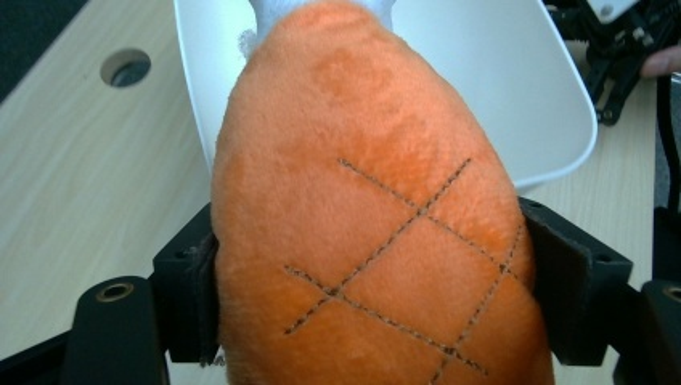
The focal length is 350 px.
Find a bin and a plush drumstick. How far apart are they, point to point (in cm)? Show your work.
Bin: at (514, 103), depth ≈ 22.4 cm
Plush drumstick: at (370, 209), depth ≈ 6.5 cm
Gap in the image plane ≈ 12.3 cm
Depth gap = 22.4 − 6.5 = 15.9 cm
Distance = √(gap in the image plane² + depth gap²) = √(12.3² + 15.9²) = 20.1 cm
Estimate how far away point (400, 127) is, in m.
0.068
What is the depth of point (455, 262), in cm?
6.6
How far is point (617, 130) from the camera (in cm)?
33.5
